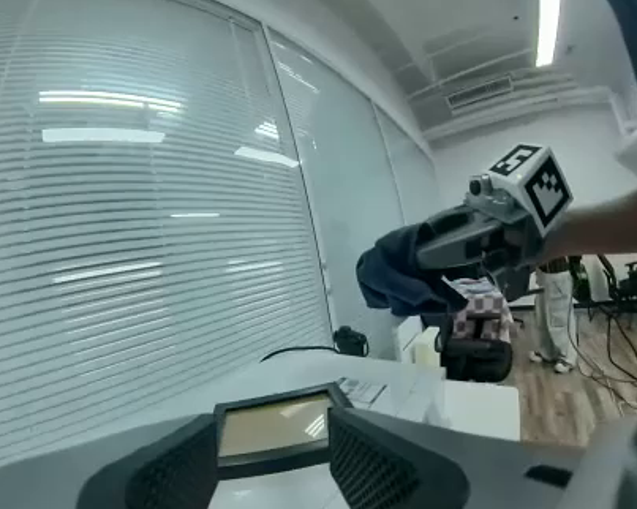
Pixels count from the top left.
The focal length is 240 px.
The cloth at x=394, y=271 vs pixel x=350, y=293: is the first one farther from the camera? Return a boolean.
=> false
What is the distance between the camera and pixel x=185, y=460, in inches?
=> about 1.9 inches
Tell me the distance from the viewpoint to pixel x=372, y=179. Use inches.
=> about 58.8 inches
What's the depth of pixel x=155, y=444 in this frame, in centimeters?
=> about 4.4 centimeters
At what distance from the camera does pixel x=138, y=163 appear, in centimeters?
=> about 45.9 centimeters
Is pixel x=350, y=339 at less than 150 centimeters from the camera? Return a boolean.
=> true
